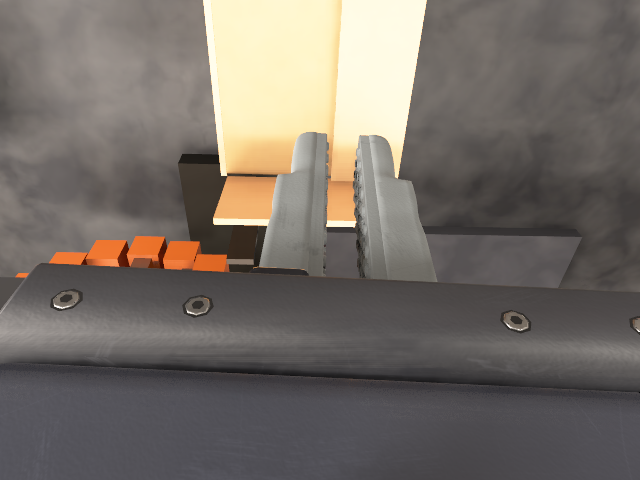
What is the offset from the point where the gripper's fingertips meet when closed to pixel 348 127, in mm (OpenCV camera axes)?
(10, -42, 126)

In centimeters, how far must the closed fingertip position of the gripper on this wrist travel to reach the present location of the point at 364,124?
13.4

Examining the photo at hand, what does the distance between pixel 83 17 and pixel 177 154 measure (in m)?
0.132

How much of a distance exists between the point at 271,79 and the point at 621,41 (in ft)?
1.038

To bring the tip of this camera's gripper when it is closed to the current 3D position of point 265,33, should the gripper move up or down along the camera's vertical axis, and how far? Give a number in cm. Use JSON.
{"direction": "up", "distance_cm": 8.7}

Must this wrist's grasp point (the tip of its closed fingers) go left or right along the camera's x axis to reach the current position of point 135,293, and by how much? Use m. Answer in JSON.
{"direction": "left", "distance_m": 0.037}

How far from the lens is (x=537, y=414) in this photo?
2.33 inches

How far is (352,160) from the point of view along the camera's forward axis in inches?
11.85

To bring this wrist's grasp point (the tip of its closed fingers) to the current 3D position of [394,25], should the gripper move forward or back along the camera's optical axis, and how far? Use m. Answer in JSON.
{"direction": "forward", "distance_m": 0.091}

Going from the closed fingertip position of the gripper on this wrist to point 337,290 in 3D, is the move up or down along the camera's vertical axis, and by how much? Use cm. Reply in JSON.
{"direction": "down", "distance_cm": 3.7}

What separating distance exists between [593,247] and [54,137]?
1.901ft

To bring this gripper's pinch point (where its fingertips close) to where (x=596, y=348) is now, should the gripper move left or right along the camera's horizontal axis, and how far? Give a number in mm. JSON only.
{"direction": "right", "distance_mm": 34}

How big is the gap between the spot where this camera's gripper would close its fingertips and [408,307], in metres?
0.096

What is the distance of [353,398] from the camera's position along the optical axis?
6.0 centimetres

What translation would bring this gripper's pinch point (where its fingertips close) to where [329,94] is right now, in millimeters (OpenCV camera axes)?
(-2, -60, 118)

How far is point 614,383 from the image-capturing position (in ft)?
0.212

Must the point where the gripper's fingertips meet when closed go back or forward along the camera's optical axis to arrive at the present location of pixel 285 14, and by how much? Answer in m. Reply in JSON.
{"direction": "forward", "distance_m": 0.090}

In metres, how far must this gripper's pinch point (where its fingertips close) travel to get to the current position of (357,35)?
0.127

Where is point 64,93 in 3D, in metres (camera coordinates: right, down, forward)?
(-0.225, -0.129, 0.404)

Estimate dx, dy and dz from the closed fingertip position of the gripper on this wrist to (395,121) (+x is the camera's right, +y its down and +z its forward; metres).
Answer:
(0.040, -0.045, 0.124)
